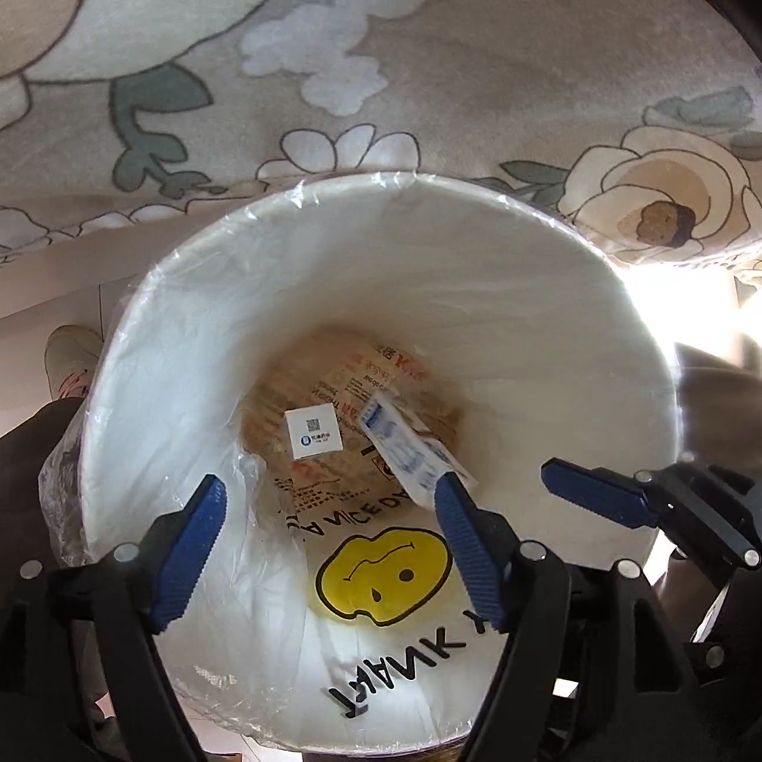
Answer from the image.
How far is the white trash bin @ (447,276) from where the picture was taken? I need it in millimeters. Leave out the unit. 162
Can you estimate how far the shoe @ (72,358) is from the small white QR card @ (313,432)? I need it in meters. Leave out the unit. 0.27
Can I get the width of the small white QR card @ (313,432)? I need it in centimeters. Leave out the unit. 4
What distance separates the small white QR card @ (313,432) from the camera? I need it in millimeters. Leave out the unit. 302
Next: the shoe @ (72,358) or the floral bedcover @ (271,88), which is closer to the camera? floral bedcover
